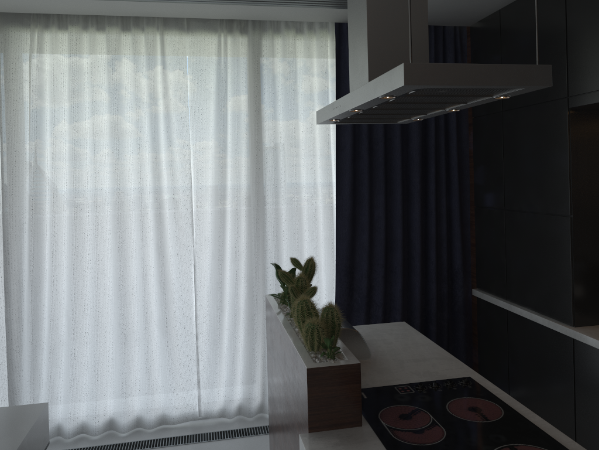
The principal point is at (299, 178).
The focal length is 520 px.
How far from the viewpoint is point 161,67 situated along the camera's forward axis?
3.21m

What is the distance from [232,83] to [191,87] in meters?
0.26

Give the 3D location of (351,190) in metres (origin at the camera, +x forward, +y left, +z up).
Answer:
(3.39, -0.34, -0.07)

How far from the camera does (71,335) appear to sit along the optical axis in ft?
10.2

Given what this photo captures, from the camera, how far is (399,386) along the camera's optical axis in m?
1.95

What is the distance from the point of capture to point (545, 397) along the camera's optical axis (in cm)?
284

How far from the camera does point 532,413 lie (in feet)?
5.62

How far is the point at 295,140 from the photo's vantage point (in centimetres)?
335

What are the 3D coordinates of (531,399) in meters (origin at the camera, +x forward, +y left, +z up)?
(2.96, -1.33, -1.27)

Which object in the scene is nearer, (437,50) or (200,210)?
(200,210)

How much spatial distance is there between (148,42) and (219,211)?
113 centimetres

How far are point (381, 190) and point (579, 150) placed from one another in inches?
48.0

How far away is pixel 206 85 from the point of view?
10.8ft

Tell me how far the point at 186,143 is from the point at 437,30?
1859 mm

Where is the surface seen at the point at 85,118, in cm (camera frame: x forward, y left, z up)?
(318, 132, 37)

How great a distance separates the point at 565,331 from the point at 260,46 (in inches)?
94.2

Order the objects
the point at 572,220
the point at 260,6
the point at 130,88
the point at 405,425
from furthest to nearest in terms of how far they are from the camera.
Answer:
the point at 130,88
the point at 260,6
the point at 572,220
the point at 405,425

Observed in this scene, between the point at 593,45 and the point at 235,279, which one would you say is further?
the point at 235,279

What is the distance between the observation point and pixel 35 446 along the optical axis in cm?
229

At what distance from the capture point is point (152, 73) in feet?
10.4

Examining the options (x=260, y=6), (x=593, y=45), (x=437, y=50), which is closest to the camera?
(x=593, y=45)

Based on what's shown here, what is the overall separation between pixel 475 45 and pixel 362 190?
1.23 meters

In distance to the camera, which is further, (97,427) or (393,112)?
(97,427)
